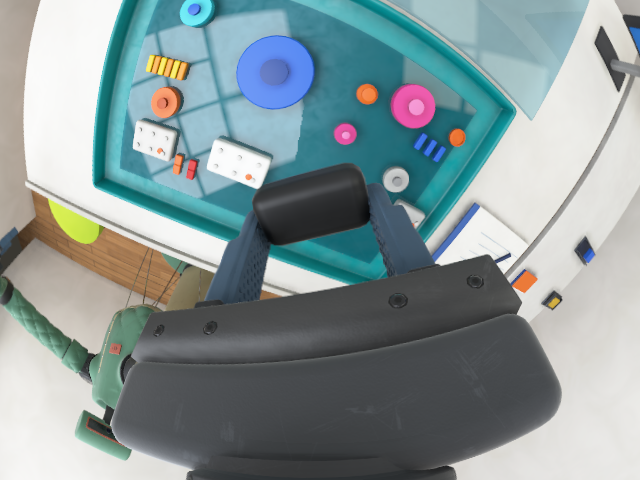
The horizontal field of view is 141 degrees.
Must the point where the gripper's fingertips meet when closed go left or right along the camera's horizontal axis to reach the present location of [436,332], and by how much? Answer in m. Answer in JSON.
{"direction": "right", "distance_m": 0.028}

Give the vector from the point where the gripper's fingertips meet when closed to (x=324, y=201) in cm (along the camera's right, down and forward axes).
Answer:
(0.5, -0.1, -2.8)

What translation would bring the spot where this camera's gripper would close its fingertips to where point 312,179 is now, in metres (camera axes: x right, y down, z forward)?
(-0.001, -0.012, -0.030)

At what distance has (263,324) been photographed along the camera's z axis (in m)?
0.06

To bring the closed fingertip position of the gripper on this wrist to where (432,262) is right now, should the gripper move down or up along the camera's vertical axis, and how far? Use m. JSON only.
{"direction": "down", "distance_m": 0.025}

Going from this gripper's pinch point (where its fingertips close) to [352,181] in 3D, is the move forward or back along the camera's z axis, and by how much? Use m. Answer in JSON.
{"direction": "back", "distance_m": 0.033}

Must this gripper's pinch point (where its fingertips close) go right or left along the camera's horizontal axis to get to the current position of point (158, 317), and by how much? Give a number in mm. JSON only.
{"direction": "left", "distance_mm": 51}

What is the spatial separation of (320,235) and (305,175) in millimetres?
32

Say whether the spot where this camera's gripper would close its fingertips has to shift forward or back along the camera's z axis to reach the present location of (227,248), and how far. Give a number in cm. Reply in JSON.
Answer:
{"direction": "back", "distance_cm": 3.1}

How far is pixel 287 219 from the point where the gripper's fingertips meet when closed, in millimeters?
27

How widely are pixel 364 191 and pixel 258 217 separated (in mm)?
55

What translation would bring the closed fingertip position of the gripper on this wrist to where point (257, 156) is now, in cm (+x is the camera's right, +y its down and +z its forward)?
(-13.4, -16.5, 38.4)

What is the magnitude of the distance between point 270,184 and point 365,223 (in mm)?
53

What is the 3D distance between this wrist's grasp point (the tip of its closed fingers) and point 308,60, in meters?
0.43

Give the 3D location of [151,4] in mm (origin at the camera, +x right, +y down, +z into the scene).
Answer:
(-379, -529, 317)

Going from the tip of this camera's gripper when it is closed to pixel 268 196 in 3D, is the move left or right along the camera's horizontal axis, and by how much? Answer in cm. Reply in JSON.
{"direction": "left", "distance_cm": 2.3}

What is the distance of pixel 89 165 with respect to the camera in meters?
0.54

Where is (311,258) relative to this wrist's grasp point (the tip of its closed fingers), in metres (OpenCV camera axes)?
(-0.022, 0.071, 0.591)

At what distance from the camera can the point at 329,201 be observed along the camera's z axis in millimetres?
124

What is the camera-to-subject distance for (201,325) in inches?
2.60
